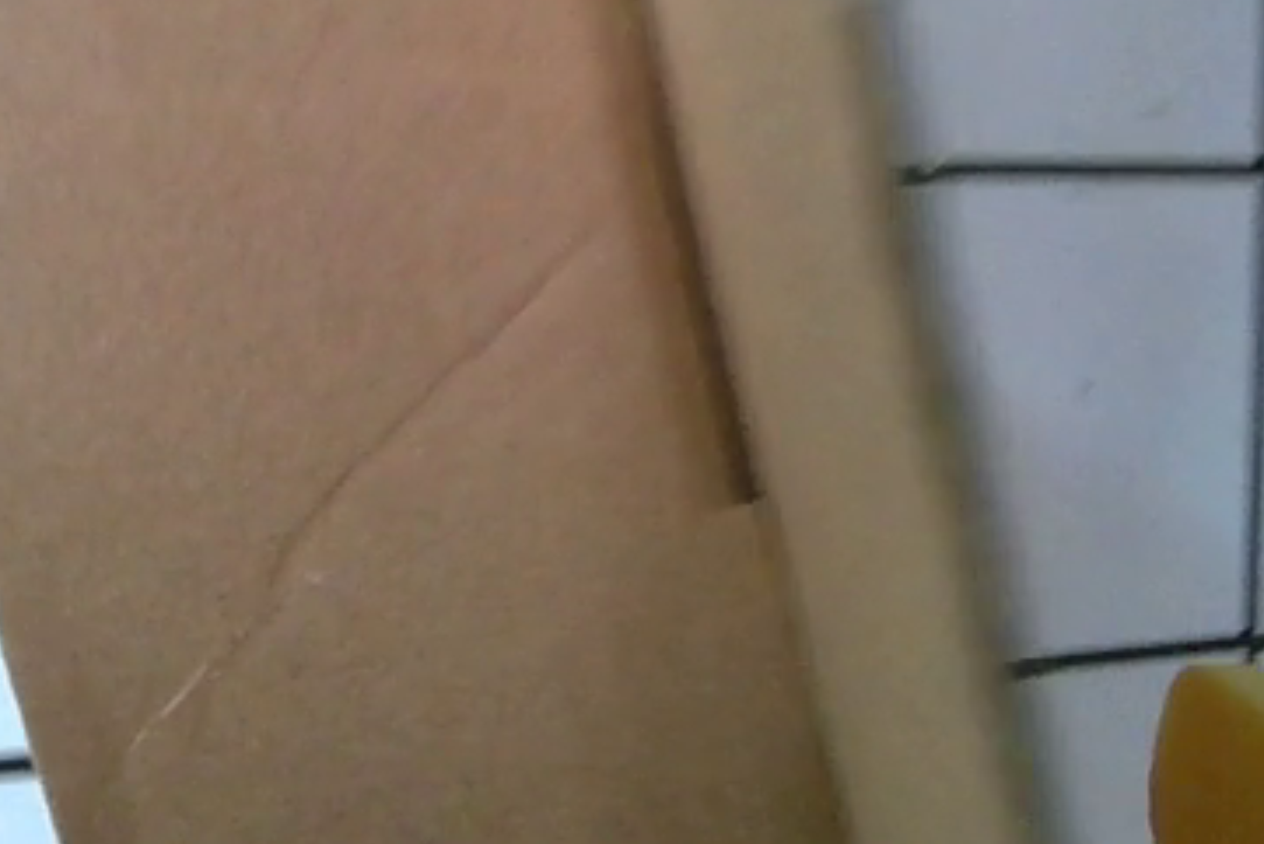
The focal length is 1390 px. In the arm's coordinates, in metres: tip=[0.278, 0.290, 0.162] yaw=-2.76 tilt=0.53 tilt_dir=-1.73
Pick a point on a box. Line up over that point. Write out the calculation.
Box: at (204, 257)
Spot straight below the gripper: (502, 749)
Gap right in the picture ≈ -0.019 m
Gap up in the picture ≈ 0.033 m
Picture right, in the arm's axes = (cos(yaw), sin(yaw)) = (cos(-2.76), sin(-2.76)) = (-0.928, -0.372)
Picture up, in the arm's axes = (-sin(yaw), cos(yaw)) = (0.372, -0.928)
Move = gap right × picture right + gap up × picture up = -0.019 × (-0.928, -0.372) + 0.033 × (0.372, -0.928) = (0.030, -0.024) m
Target = tip + move = (0.278, 0.290) + (0.030, -0.024) = (0.308, 0.266) m
Distance to move = √(0.030² + (-0.024)²) = 0.038 m
Lined up to begin with (within 0.02 m)? 0.038 ≥ 0.02, so no
